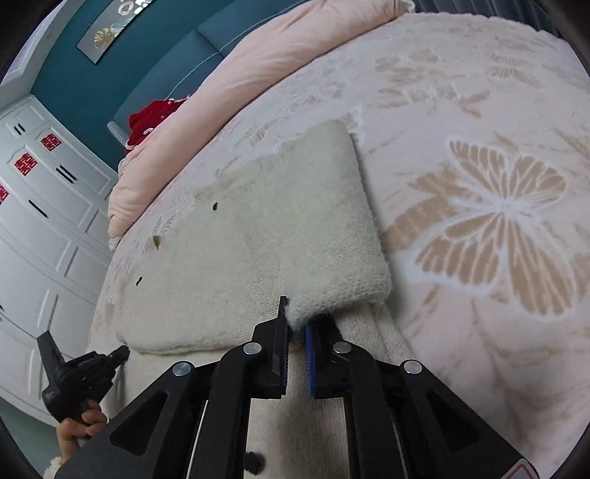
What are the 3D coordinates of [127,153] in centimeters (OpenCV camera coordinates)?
(-95.9, -53.3, 95.2)

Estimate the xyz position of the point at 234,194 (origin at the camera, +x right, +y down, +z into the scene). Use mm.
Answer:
(-71, -60, 249)

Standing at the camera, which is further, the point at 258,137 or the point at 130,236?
the point at 130,236

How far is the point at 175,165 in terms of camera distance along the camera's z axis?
26.32 inches

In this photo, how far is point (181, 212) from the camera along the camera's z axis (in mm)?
395

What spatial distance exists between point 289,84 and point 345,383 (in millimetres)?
670

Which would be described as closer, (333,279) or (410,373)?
(410,373)

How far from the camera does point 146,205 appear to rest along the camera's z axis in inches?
28.71

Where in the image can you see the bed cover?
(497, 220)

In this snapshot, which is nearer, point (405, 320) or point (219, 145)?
point (405, 320)

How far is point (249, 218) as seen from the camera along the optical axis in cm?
20.5

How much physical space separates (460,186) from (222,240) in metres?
0.210

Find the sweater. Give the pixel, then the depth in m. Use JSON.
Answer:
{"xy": [258, 239], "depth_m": 0.179}

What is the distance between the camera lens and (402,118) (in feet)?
0.586

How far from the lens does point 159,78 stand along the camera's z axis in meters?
1.039

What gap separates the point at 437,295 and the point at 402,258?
30mm

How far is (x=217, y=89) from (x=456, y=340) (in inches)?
33.39

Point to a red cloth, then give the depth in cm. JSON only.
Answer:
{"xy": [151, 121], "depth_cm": 87.8}

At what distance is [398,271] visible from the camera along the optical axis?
0.374 feet

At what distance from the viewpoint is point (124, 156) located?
4.865ft
